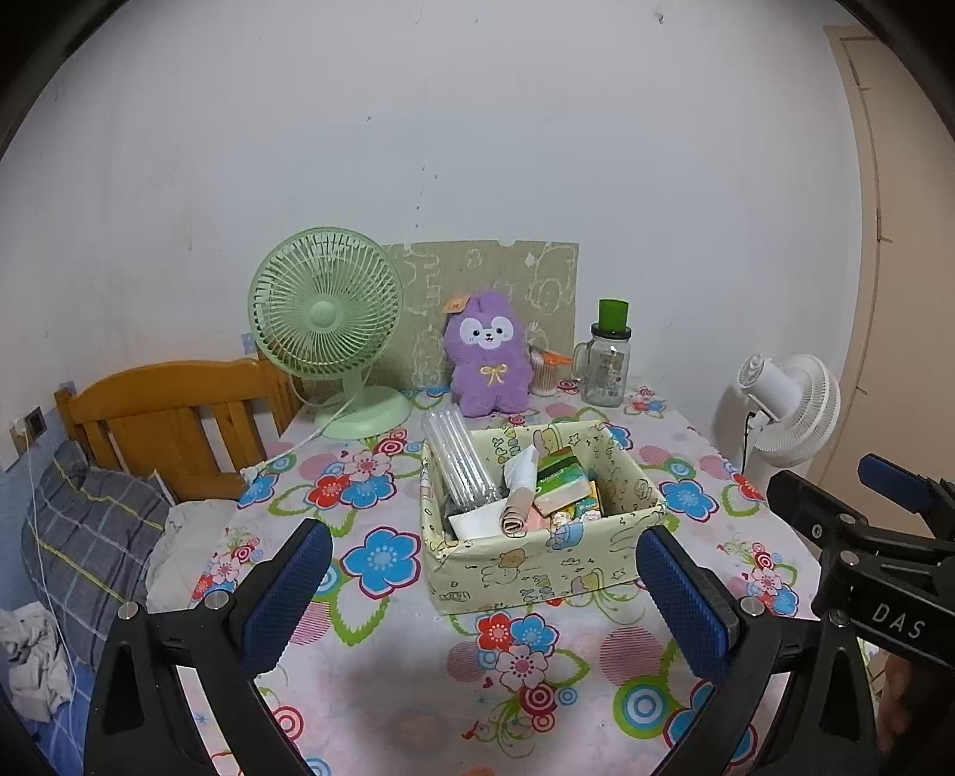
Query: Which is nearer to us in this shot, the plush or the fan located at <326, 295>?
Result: fan
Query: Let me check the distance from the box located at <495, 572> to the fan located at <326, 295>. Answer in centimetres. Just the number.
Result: 37.3
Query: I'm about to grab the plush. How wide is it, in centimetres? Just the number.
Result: 13.2
